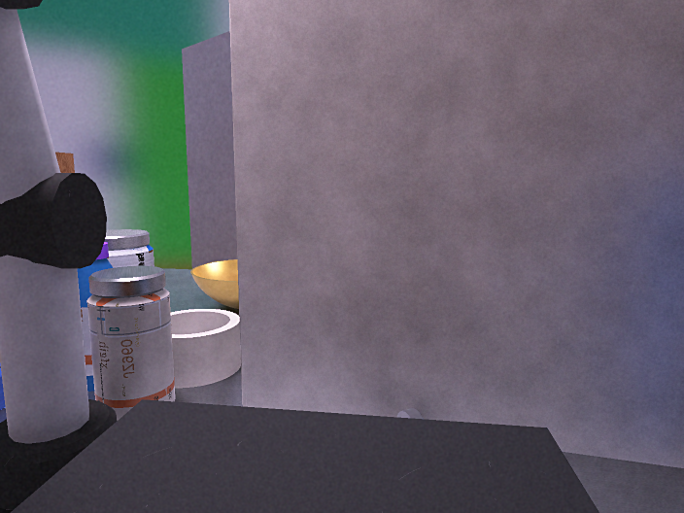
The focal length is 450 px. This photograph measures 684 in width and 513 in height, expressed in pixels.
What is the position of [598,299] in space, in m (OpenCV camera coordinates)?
(0.170, 0.028, 0.302)

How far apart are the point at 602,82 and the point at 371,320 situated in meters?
0.219

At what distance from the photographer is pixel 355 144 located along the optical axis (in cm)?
32.3

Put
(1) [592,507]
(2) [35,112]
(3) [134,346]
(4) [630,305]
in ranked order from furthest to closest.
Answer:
(3) [134,346]
(4) [630,305]
(2) [35,112]
(1) [592,507]

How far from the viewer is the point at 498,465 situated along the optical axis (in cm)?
21.7

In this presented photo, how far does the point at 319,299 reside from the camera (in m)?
0.349

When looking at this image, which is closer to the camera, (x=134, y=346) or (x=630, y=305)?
(x=630, y=305)

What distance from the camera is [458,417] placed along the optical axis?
33.8 centimetres

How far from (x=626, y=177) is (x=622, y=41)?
3.24 inches

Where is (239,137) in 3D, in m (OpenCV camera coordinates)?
(-0.079, -0.092, 0.343)

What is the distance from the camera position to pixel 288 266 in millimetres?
351

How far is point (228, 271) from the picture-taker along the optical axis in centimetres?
76.7

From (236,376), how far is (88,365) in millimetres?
132

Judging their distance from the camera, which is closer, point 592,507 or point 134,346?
point 592,507

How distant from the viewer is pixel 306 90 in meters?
0.325

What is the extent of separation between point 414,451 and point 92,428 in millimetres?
201

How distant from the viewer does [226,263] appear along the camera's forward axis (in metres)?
0.770
